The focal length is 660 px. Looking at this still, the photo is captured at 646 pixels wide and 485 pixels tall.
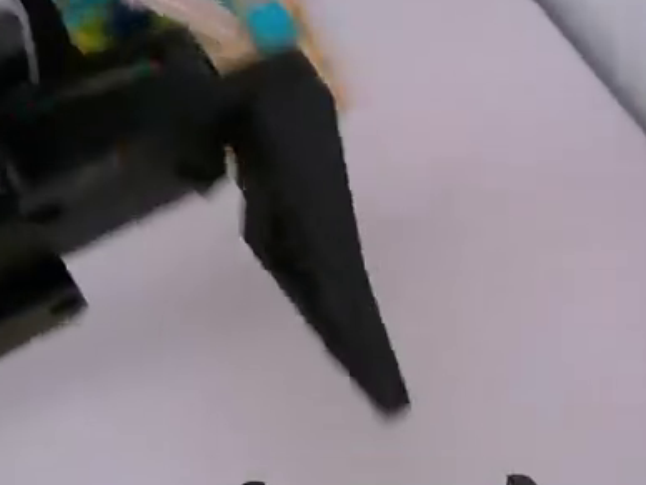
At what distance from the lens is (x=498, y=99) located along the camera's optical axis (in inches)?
20.22

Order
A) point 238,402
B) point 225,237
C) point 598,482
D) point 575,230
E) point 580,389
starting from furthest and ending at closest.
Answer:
point 225,237
point 575,230
point 238,402
point 580,389
point 598,482

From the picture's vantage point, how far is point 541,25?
21.80 inches

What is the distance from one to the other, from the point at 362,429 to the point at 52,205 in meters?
0.279

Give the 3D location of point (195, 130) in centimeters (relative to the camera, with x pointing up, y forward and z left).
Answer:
(2.5, 15.1, 2.8)

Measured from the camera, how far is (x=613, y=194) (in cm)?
44.7

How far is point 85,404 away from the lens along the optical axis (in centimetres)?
42.2

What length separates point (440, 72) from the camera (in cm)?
54.0

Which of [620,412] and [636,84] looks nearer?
[620,412]

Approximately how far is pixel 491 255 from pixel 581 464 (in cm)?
14.7

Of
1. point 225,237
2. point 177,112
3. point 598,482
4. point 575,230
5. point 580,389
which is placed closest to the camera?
point 177,112

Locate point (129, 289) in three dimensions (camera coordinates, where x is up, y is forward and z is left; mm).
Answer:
(-33, 467, 134)

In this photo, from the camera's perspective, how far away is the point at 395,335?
0.413 m

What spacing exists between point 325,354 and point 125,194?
10.79 inches

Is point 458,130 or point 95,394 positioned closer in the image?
point 95,394

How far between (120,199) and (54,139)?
2.5 cm

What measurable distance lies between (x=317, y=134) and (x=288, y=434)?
0.275 metres

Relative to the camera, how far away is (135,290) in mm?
466

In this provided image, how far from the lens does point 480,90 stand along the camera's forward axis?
1.711 ft

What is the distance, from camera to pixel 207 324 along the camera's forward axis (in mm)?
440

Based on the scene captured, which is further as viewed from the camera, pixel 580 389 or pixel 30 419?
pixel 30 419

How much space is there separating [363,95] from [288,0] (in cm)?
14.2

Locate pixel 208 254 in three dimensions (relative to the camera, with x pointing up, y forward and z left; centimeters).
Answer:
(-0.9, 47.3, 8.0)
